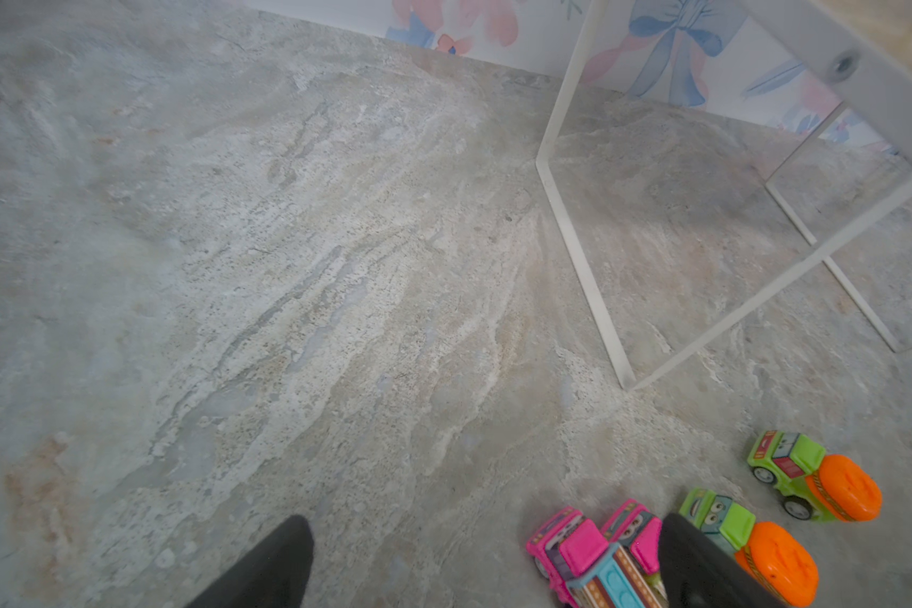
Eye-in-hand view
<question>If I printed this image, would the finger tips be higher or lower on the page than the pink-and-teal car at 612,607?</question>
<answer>Higher.</answer>
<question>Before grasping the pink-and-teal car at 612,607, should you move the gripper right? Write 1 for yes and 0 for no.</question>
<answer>1</answer>
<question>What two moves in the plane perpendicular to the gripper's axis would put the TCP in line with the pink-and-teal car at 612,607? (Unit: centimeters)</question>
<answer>4.9 centimeters to the right, then 6.3 centimeters down.</answer>
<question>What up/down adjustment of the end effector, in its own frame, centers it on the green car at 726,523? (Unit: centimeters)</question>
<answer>6.6 centimeters down.</answer>
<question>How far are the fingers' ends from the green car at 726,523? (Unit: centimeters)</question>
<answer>approx 14.1 centimeters</answer>
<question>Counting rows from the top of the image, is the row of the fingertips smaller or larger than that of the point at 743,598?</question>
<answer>Smaller.</answer>
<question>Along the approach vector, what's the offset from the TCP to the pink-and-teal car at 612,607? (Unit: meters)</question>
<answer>Approximately 0.015 meters.</answer>
